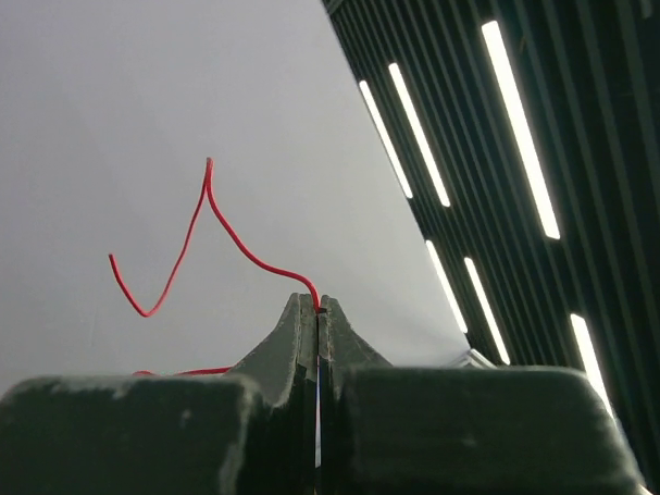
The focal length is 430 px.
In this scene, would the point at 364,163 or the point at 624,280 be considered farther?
the point at 624,280

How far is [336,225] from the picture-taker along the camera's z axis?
0.77 metres

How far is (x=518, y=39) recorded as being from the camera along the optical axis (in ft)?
6.37

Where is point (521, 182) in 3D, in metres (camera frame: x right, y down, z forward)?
(1.049, -0.358, 2.341)

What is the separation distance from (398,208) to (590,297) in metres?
2.08

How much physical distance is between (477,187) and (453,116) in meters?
0.48

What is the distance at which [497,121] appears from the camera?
2251 millimetres

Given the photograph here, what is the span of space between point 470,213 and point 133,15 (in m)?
2.73

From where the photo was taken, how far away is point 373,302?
82.6 cm

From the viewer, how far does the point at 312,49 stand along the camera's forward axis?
69.6 centimetres

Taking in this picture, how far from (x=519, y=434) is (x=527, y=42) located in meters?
2.11

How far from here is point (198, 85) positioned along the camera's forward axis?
2.185ft

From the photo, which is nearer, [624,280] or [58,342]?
[58,342]

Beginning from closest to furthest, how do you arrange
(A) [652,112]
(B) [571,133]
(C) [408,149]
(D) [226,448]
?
(D) [226,448] < (A) [652,112] < (B) [571,133] < (C) [408,149]

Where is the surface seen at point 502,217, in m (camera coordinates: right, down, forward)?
(1.081, -0.190, 2.672)

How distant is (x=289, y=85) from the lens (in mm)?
699

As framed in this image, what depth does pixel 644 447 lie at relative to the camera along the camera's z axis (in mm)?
2539

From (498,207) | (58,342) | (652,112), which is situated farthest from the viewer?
(498,207)

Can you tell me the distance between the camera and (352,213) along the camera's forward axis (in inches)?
30.51

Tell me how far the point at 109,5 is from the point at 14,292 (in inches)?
18.26

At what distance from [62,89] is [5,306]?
1.159 ft

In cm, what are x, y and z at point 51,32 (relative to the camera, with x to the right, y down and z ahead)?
(-40.0, -30.9, 60.4)

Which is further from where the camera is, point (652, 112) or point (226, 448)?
point (652, 112)
